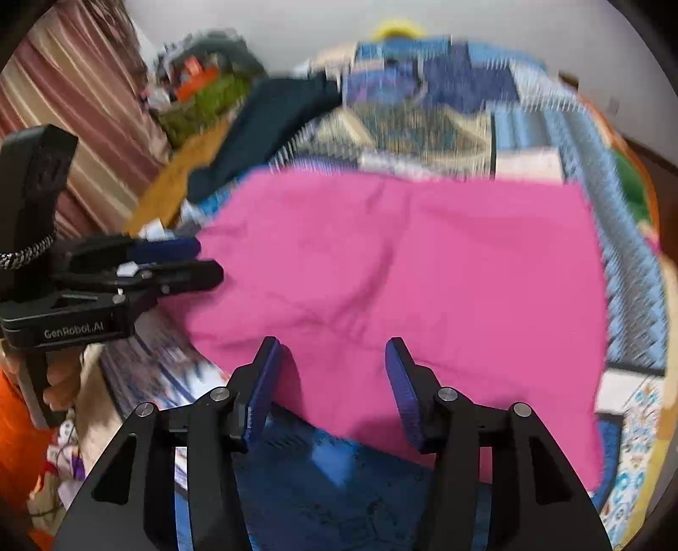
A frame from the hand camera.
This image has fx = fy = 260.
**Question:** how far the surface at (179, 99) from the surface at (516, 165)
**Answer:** Roughly 172.5cm.

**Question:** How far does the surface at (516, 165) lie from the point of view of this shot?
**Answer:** Roughly 23.7cm.

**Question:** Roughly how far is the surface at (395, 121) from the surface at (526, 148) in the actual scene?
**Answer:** Roughly 18.5cm.

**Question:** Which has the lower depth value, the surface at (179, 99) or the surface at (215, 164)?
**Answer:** The surface at (215, 164).

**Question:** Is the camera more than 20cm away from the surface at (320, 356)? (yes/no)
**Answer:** No.

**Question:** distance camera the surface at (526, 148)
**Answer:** Roughly 23.8cm.

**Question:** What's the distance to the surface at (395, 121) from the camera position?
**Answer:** Roughly 30.3cm.

